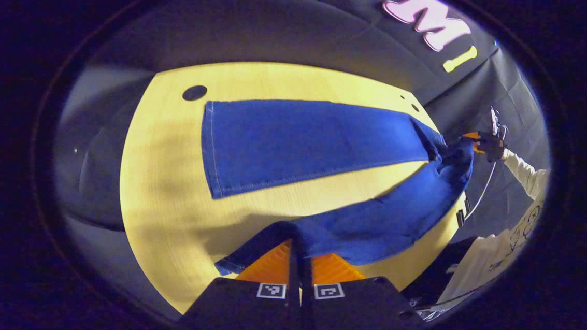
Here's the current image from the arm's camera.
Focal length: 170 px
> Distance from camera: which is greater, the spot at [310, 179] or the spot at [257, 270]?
the spot at [310, 179]
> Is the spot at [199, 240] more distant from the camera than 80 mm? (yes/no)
yes
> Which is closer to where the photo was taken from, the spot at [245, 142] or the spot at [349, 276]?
the spot at [349, 276]
